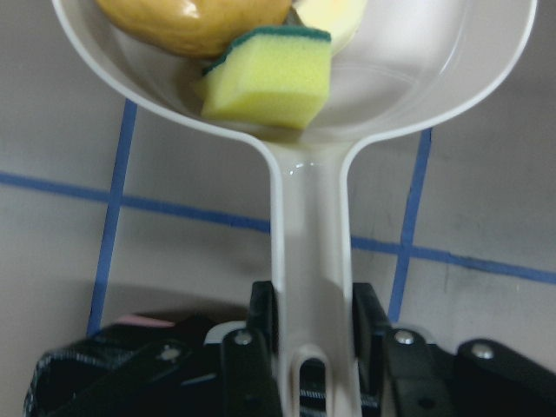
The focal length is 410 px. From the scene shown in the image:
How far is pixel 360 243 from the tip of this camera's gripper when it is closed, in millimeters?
179

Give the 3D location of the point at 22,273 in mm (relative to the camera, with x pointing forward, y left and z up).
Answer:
(321, 209, -52)

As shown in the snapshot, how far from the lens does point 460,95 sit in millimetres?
175

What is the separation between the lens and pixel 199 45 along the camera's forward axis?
0.654 ft

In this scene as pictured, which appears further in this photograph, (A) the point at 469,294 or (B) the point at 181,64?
(A) the point at 469,294

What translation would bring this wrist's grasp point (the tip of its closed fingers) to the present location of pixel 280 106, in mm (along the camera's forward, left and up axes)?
(20, 14, 83)

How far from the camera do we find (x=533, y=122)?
0.33 metres

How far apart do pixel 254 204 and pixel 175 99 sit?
0.453 feet

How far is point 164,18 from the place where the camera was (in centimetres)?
18.5

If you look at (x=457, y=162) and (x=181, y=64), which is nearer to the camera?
(x=181, y=64)

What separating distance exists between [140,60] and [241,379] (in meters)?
0.17

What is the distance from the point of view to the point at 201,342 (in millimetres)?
293

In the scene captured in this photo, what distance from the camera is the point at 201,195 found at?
32.5 centimetres

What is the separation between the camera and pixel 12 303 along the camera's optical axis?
0.32 meters

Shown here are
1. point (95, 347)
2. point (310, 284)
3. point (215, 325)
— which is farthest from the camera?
point (215, 325)

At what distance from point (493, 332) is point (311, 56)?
28.6 cm

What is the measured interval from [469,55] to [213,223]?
0.21 metres

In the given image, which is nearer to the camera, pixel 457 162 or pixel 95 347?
pixel 95 347

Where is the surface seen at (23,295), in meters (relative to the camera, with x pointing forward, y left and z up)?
(0.322, 0.208, -0.070)

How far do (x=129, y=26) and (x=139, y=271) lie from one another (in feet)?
0.64

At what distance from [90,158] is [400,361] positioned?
29.8 cm

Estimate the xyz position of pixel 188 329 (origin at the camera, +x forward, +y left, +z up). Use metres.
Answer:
(0.308, 0.074, -0.093)

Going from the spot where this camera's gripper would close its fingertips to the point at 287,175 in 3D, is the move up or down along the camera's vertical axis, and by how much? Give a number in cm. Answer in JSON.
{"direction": "up", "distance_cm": 5.1}

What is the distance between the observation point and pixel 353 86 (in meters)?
0.21

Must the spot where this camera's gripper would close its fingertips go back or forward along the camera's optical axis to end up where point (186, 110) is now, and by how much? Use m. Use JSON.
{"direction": "forward", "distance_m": 0.042}

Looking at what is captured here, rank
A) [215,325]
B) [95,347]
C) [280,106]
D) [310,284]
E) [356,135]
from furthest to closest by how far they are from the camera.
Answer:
[215,325] > [95,347] > [356,135] > [280,106] > [310,284]

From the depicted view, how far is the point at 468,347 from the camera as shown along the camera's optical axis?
0.11 m
